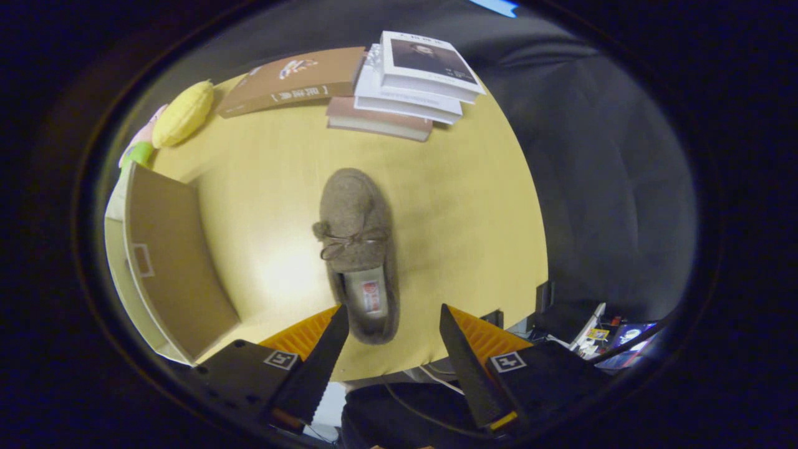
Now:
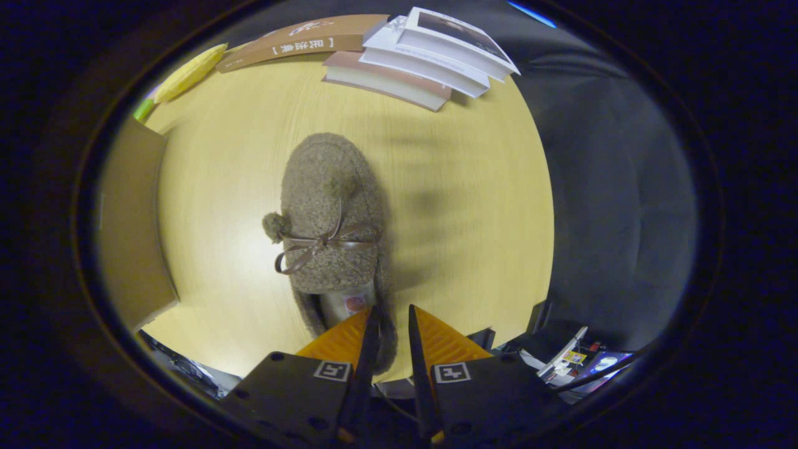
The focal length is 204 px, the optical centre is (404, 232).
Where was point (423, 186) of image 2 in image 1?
[423, 203]
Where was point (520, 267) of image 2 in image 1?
[515, 255]
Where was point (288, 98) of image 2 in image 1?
[304, 144]
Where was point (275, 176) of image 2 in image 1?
[312, 210]
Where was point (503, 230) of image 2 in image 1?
[494, 227]
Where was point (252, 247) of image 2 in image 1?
[303, 265]
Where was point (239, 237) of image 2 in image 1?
[291, 258]
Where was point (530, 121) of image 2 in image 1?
[507, 127]
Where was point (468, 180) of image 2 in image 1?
[458, 192]
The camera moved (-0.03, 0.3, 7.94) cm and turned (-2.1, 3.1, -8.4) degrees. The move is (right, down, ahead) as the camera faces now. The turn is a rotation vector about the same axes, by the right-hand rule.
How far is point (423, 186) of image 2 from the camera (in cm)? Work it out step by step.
Match in image 1: (423, 203)
Lens distortion: too large to triangulate
Depth by eye ~ 23.0 cm
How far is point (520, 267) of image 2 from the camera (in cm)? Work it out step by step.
Match in image 1: (515, 255)
Lens distortion: too large to triangulate
Depth by eye ~ 29.8 cm
